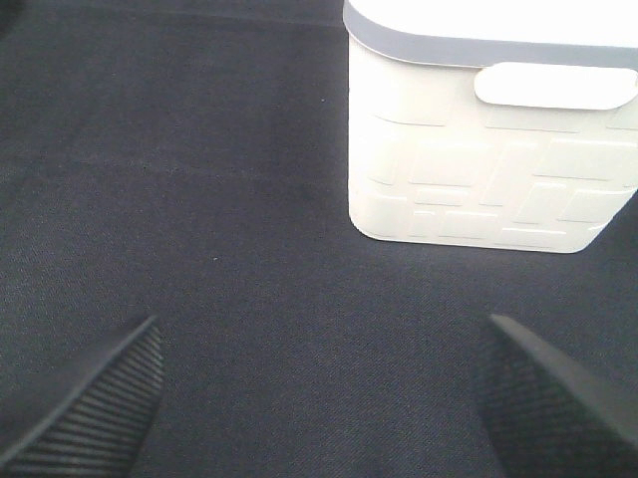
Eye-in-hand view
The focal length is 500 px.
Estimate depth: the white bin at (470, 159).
Looking through the camera, the white bin at (470, 159) is about 338 millimetres away.
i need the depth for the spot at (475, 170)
The spot at (475, 170) sits 346 millimetres from the camera.
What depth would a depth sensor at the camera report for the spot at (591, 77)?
In this image, the depth of the spot at (591, 77) is roughly 269 millimetres.
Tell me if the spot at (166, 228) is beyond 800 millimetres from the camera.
no
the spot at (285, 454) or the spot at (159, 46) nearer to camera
Comparing how far the spot at (285, 454) and the spot at (159, 46) are from the camera, the nearer is the spot at (285, 454).
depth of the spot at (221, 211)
The estimated depth of the spot at (221, 211) from the camera is 454 millimetres.
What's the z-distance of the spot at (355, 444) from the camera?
From where the picture was taken, the spot at (355, 444) is about 333 millimetres away.
